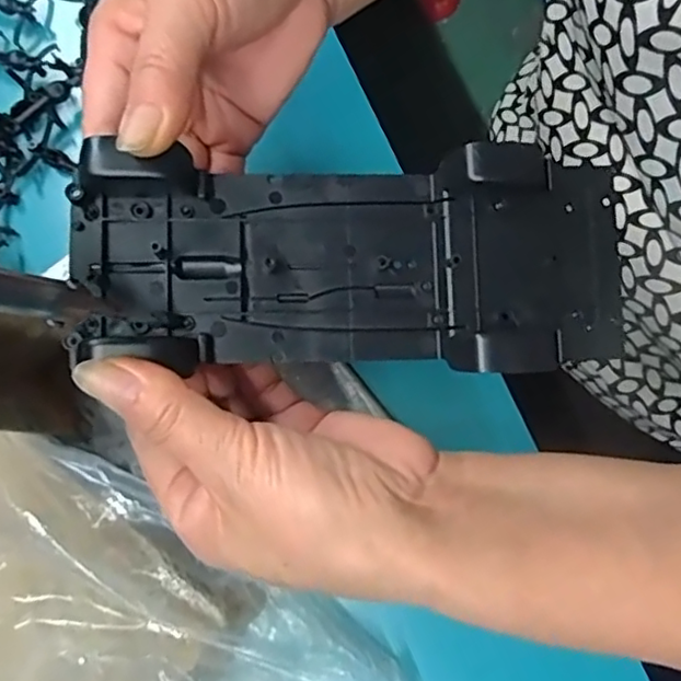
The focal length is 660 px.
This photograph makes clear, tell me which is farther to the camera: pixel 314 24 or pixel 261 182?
pixel 314 24

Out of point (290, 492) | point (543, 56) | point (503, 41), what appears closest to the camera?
point (290, 492)

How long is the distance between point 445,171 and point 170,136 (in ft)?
0.319

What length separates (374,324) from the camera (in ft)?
0.778

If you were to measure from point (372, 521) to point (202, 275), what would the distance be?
0.347ft

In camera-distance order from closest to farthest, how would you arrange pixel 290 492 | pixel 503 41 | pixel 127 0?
pixel 290 492 → pixel 127 0 → pixel 503 41

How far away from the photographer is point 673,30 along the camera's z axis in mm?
210

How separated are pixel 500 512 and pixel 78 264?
16.4 centimetres

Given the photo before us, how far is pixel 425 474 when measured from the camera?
21.0 centimetres

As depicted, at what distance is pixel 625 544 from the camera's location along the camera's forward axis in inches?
7.90

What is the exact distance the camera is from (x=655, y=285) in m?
0.308

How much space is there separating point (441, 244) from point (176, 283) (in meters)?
0.096

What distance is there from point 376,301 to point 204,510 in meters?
0.093

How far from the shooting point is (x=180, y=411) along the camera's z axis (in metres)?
0.199

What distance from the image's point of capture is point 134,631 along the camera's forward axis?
10.43 inches

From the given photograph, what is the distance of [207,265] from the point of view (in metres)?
0.236

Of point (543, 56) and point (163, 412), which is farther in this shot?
point (543, 56)

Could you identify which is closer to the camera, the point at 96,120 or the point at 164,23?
the point at 164,23

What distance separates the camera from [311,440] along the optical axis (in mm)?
204

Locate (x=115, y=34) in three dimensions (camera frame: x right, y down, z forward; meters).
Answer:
(-0.080, -0.109, 0.234)

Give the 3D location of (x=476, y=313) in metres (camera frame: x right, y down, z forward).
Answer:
(0.049, -0.010, 0.236)

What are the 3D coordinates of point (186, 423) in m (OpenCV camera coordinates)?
(-0.046, 0.025, 0.199)

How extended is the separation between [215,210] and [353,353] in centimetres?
7.1
